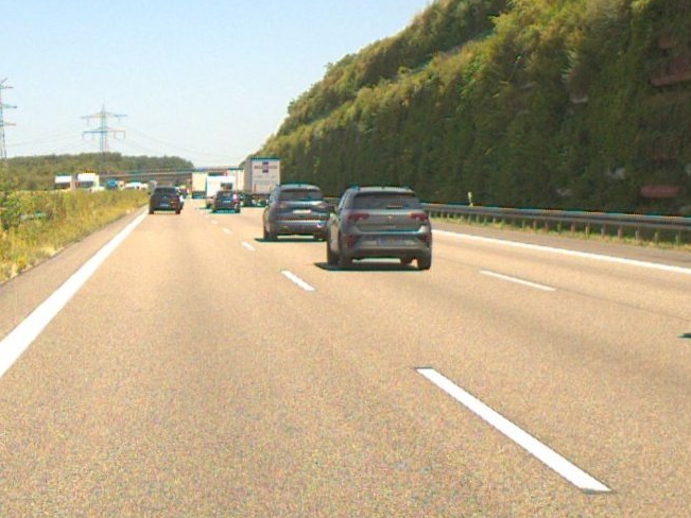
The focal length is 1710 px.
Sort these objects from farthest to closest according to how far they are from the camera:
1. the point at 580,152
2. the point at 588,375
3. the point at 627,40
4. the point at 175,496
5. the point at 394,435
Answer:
the point at 580,152 > the point at 627,40 > the point at 588,375 > the point at 394,435 > the point at 175,496

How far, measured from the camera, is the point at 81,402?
1225cm

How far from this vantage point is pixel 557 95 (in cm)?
7424

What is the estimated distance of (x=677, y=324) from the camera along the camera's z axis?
1949 cm

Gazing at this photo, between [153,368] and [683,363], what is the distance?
15.2 ft

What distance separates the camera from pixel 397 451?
10.2m

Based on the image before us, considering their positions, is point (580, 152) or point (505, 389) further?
point (580, 152)

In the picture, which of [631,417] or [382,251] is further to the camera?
[382,251]

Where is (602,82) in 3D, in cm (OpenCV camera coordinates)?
(1005, -661, 6800)

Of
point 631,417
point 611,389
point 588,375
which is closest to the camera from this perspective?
point 631,417

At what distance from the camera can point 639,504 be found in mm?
8594

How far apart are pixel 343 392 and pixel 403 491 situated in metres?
4.18

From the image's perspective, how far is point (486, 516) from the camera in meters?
8.17

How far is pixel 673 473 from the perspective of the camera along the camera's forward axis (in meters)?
9.51

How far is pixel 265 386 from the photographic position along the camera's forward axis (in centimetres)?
1339

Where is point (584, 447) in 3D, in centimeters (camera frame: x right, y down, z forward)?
(141, 107, 1043)

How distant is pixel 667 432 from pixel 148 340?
292 inches

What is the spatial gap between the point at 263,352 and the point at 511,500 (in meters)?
7.61

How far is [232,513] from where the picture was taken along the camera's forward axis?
324 inches

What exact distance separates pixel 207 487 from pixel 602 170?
190ft

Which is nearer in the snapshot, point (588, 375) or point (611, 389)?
point (611, 389)

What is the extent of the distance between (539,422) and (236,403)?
220 centimetres

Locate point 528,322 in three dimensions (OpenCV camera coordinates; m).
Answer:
(2.06, 0.68, 19.78)
